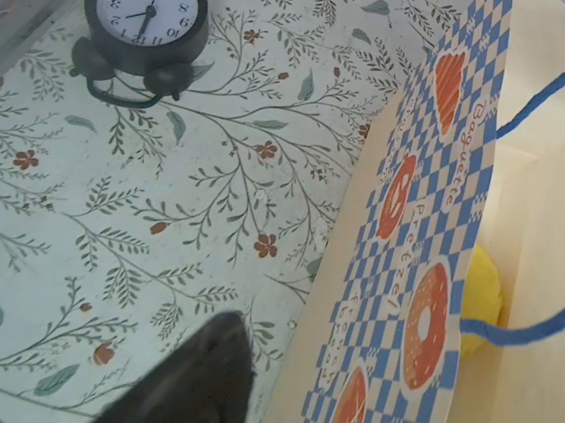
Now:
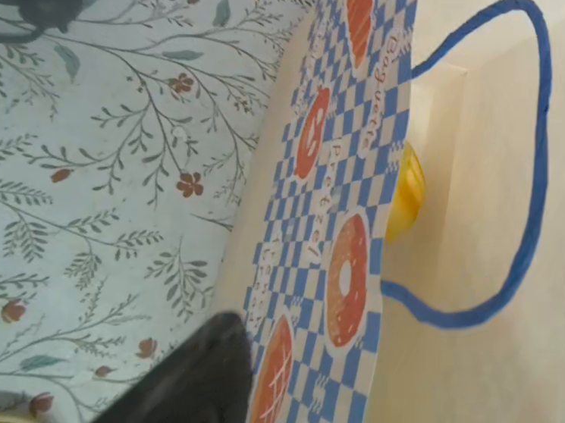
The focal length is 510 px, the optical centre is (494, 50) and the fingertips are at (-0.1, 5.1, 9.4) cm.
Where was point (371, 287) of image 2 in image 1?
[450, 328]
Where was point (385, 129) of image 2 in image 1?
[469, 184]
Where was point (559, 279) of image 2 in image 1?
out of view
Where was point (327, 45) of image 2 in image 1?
[415, 118]
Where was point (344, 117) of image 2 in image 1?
[429, 178]
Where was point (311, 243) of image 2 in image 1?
[390, 296]
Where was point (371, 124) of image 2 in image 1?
[456, 182]
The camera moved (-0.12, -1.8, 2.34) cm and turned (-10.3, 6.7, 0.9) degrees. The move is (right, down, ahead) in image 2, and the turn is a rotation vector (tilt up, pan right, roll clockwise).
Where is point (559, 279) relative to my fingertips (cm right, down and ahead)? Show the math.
In image 1: out of view, so can't triangulate
Depth ≈ 28.9 cm
Right of the camera ≈ 3.7 cm
Down from the camera ≈ 12.2 cm
From the fingertips = (right, down, depth) - fingertips = (3.7, 12.2, 28.9) - (-0.1, 5.1, 9.4) = (3.8, 7.1, 19.5) cm
Between the fingers? no
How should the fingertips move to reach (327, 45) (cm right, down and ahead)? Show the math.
In image 1: (415, 118)
Lens distortion: small, but non-square pixels can throw off triangulation
Depth ≈ 31.9 cm
Right of the camera = (x - centre x) · depth / focal length = (327 - 494) · 31.9 / 510 = -10.4 cm
Down from the camera = (y - centre y) · depth / focal length = (45 - 50) · 31.9 / 510 = -0.3 cm
From the fingertips = (right, down, depth) - fingertips = (-10.4, -0.3, 31.9) - (-0.1, 5.1, 9.4) = (-10.3, -5.4, 22.5) cm
Between the fingers? no
